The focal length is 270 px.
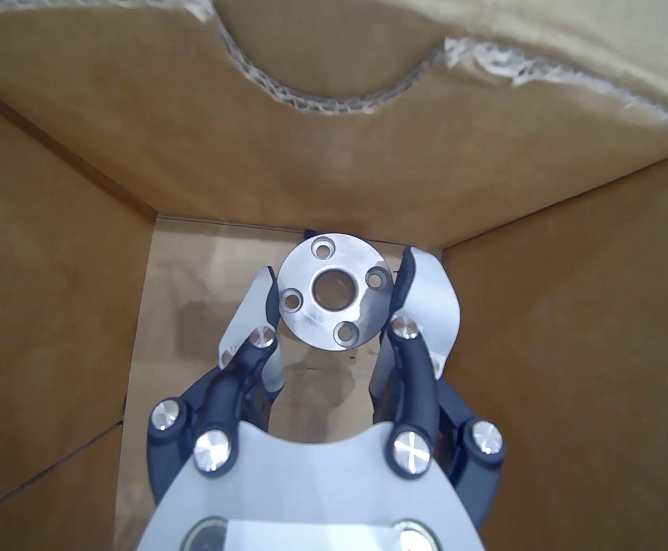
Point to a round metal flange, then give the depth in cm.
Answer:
(310, 314), 11.4 cm

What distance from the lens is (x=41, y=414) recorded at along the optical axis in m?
0.10

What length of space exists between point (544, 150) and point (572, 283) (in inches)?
2.36

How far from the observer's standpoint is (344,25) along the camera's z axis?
0.05 metres

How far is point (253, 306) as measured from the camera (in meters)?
0.10

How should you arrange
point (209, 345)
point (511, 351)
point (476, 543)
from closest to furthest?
1. point (476, 543)
2. point (511, 351)
3. point (209, 345)

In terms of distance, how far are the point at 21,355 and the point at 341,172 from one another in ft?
0.47

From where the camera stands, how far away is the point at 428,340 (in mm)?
88

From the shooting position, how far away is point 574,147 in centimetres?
8.1

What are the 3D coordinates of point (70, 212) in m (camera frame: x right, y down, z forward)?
(-0.119, -0.028, 0.108)

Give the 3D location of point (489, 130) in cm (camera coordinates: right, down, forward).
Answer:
(4.6, -4.3, 7.8)

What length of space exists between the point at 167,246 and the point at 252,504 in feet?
0.58

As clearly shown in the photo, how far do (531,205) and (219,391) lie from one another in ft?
0.49

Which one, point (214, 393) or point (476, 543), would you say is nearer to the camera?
point (476, 543)

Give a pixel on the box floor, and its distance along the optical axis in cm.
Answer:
[166, 298], 17.7 cm

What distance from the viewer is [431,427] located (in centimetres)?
6.5

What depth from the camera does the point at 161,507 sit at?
4.9 cm

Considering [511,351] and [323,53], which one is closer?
[323,53]

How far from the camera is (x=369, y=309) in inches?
4.56
